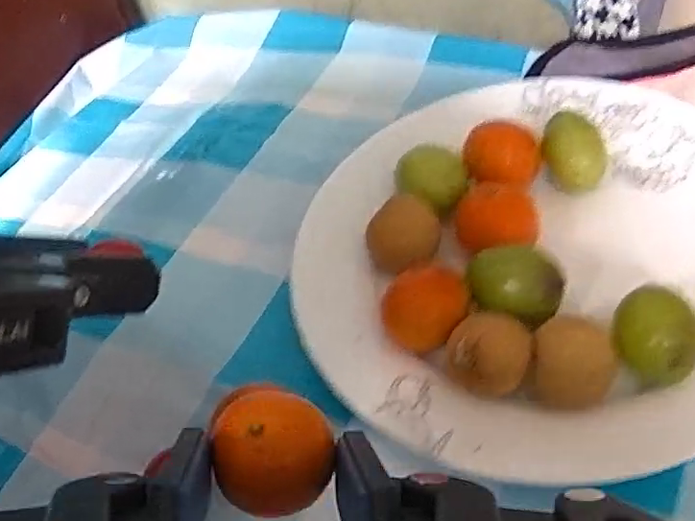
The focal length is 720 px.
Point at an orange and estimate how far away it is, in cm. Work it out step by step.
Position in the image: (424, 302)
Endpoints: (394, 341), (452, 269)
Apparent span = √((452 − 394)² + (341 − 269)²) = 92 px
Actual span ≈ 3.1 cm
Distance from the camera = focal length × actual span ÷ apparent span = 720 × 3.1 ÷ 92 = 24.3 cm
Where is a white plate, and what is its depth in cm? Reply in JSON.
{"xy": [691, 211], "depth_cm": 24.8}
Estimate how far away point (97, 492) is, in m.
0.091
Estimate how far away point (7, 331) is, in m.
0.135
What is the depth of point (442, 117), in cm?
31.8
